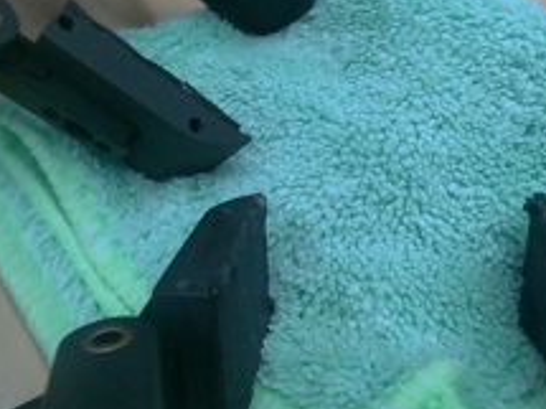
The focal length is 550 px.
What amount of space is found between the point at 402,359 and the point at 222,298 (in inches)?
1.23

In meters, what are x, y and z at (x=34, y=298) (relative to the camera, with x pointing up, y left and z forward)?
(-0.017, 0.043, 0.108)

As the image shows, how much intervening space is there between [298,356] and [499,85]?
0.203 feet

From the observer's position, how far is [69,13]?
0.327 ft

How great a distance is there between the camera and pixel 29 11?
180 mm

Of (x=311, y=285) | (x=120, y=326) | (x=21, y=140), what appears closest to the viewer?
(x=120, y=326)

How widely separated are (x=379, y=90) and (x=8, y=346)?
90 mm

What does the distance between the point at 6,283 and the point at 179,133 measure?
47mm

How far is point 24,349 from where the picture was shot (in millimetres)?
113

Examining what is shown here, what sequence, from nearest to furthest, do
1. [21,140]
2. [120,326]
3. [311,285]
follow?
[120,326] → [311,285] → [21,140]

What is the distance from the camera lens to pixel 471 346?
8.1 cm

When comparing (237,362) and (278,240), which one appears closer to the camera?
(237,362)

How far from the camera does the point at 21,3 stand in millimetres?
182

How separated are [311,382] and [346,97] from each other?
5.5 cm

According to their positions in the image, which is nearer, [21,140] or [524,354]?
[524,354]

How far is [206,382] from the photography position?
67 millimetres

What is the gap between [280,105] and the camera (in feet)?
0.366

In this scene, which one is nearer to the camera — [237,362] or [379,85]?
[237,362]

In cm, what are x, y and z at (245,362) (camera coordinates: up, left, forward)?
(-2.1, 0.3, 7.5)

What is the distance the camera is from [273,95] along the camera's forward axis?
0.114m

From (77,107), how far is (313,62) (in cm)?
4.8

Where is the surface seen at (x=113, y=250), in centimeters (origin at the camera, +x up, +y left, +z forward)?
(-0.8, 2.7, 10.1)

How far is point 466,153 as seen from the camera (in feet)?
0.316
